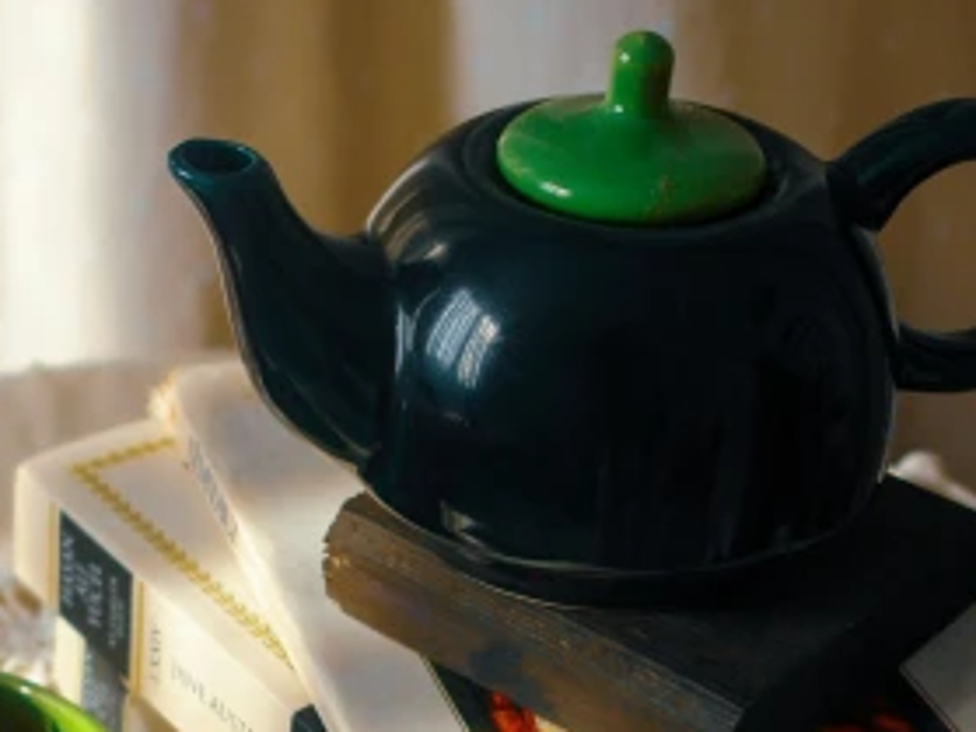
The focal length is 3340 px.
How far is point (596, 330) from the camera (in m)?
0.730
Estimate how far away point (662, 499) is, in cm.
74.4
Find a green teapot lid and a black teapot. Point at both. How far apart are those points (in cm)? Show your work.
Green teapot lid: pixel (631, 148), depth ≈ 74.8 cm
Black teapot: pixel (624, 327), depth ≈ 72.9 cm
Difference across the image ≈ 4.2 cm
Depth difference = 74.8 − 72.9 = 1.9 cm
Straight-line distance = √(difference across the image² + depth difference²) = √(4.2² + 1.9²) = 4.6 cm
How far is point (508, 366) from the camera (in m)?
0.739
